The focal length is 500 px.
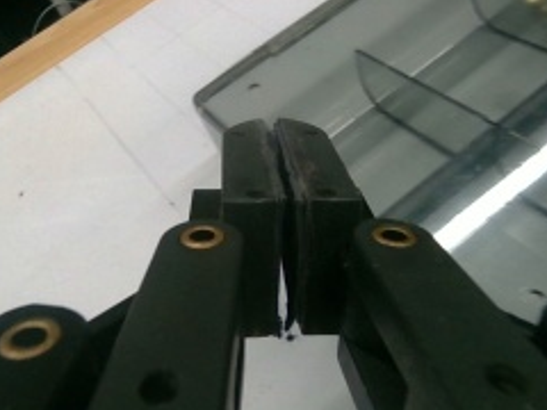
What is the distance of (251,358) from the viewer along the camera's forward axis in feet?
0.484

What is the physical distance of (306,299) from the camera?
3.63 inches

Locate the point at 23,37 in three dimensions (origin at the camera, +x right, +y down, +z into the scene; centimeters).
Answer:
(-74.2, -49.8, 141.5)

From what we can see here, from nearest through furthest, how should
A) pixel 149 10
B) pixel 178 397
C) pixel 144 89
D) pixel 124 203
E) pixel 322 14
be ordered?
1. pixel 178 397
2. pixel 322 14
3. pixel 124 203
4. pixel 144 89
5. pixel 149 10

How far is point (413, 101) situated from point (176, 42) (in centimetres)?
13.8

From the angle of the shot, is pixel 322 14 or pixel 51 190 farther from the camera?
pixel 51 190

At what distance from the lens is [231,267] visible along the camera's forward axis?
73 millimetres

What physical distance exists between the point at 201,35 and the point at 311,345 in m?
0.180

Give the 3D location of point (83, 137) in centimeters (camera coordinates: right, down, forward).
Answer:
(-9.3, -3.3, 23.5)

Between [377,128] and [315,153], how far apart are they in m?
0.085

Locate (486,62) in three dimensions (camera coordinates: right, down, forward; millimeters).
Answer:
(80, -54, 190)

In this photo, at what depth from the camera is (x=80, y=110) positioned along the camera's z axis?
248 millimetres

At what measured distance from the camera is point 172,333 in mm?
59

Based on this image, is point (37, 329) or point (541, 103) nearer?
point (37, 329)

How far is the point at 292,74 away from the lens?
0.166 m

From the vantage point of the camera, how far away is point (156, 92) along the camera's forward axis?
24.1 centimetres

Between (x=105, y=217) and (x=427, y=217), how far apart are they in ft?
0.406

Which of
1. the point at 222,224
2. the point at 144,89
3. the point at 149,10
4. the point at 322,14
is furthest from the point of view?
the point at 149,10

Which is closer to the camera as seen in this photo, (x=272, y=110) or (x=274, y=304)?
(x=274, y=304)

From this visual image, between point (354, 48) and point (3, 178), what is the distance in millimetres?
174

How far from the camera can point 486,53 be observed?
0.632 feet

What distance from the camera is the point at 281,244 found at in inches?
3.61

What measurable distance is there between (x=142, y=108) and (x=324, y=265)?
0.173 meters
